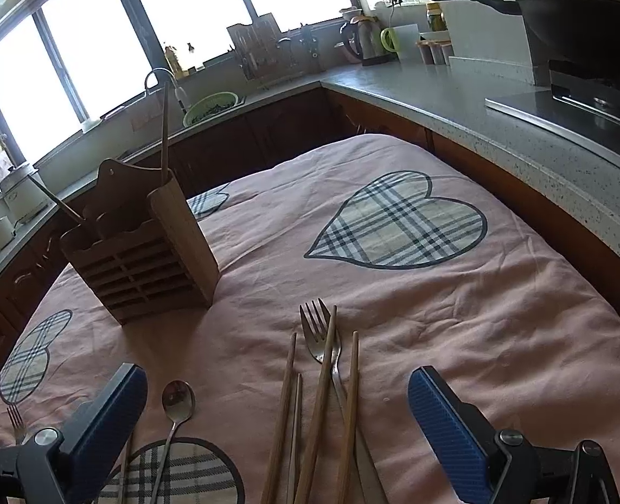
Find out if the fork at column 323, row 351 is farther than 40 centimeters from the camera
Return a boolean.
false
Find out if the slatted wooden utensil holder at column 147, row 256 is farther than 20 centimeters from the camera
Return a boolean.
true
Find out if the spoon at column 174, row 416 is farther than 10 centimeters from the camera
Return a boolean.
true
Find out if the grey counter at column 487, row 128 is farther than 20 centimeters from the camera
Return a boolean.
true
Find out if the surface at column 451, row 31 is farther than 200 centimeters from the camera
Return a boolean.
false
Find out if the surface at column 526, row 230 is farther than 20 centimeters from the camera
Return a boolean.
true
